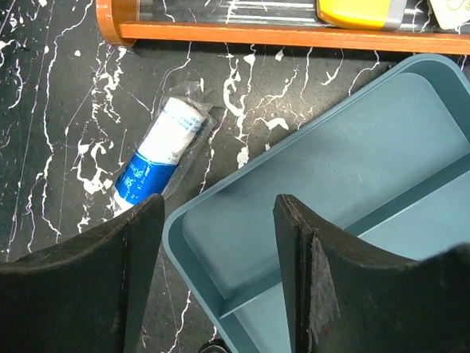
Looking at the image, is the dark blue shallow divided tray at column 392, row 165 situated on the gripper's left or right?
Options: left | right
right
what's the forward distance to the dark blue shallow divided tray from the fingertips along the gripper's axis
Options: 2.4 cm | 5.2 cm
5.2 cm
